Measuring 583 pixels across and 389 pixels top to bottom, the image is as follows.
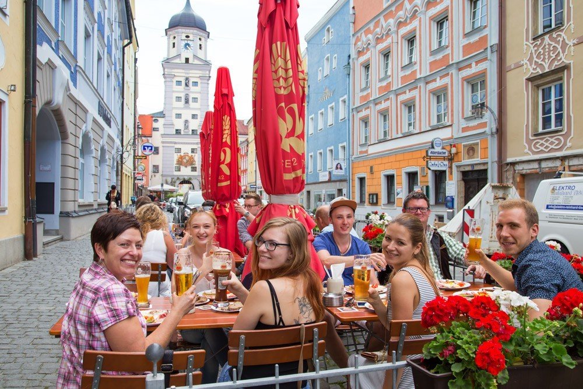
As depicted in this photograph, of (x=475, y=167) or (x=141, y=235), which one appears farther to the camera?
(x=475, y=167)

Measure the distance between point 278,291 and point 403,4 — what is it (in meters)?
22.1

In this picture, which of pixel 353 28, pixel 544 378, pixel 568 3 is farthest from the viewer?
pixel 353 28

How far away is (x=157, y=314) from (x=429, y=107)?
18691 millimetres

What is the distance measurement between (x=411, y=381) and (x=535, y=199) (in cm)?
821

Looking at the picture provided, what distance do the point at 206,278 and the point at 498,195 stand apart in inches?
388

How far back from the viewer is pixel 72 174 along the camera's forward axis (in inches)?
581

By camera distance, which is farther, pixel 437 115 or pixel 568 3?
pixel 437 115

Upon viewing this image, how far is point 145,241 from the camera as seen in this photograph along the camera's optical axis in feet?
16.5

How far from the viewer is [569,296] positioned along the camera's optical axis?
1950 mm

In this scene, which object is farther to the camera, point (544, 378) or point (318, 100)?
point (318, 100)

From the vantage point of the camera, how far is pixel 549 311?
6.64 ft

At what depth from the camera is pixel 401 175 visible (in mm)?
21781

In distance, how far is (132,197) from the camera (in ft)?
113

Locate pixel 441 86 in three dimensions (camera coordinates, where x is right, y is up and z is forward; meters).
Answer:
(6.07, 4.37, 19.14)

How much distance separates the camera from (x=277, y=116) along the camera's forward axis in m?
4.33

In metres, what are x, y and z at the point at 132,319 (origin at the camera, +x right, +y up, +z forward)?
(-0.74, -0.58, 2.18)

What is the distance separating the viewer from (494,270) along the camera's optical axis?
352cm

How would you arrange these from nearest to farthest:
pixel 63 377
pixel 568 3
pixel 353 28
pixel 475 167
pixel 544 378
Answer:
pixel 544 378
pixel 63 377
pixel 568 3
pixel 475 167
pixel 353 28

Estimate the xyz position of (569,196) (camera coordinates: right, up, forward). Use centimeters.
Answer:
(510, -4, 866)

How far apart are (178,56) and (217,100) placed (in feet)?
246

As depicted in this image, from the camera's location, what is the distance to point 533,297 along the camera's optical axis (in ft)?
8.61

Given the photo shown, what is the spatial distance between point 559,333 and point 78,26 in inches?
640
